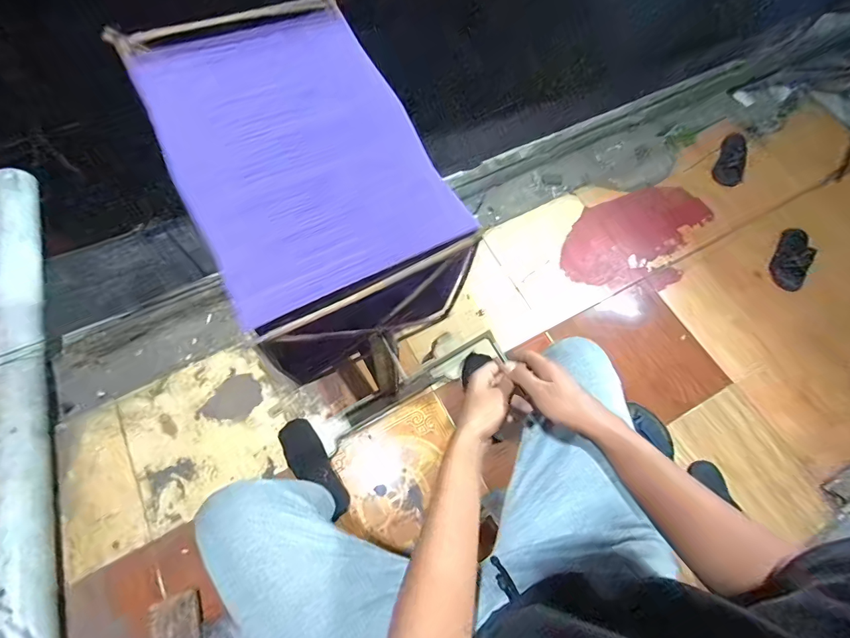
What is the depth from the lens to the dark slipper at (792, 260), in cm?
131.4
